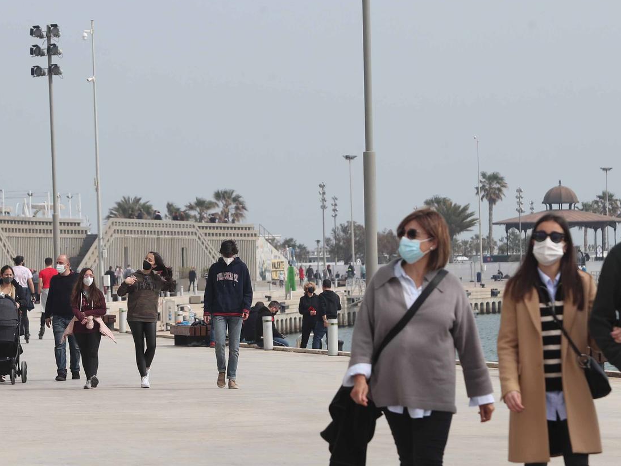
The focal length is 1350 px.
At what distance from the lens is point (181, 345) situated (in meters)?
28.0

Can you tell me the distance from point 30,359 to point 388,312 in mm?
17179

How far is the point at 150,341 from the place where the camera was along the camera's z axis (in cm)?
1707

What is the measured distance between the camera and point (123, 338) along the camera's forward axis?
30.4 metres

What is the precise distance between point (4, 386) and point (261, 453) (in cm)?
780

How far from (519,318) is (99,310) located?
1120cm

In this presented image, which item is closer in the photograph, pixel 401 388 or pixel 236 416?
pixel 401 388

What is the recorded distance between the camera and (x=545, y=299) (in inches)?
258

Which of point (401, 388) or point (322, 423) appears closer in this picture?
point (401, 388)

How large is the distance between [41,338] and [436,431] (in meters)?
21.9

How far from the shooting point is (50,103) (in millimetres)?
49281

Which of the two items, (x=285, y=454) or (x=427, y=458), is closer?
(x=427, y=458)

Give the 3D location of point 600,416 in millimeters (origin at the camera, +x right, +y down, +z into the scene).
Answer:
(2819, 1781, 13320)

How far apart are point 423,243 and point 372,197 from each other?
1418cm

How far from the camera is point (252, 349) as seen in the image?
90.2ft

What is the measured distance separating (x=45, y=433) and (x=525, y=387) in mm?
6651

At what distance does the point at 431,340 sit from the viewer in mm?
6548

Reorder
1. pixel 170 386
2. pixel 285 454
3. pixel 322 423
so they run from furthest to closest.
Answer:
pixel 170 386 → pixel 322 423 → pixel 285 454

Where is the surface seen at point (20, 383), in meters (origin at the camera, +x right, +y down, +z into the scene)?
(-3.95, 2.05, 18.17)

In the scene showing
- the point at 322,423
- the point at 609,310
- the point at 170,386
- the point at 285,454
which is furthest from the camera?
the point at 170,386

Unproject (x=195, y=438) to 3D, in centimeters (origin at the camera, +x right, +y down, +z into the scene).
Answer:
(-101, 179, 1175)

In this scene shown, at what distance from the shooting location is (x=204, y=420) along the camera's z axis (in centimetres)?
1319

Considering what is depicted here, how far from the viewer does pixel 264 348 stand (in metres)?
27.3
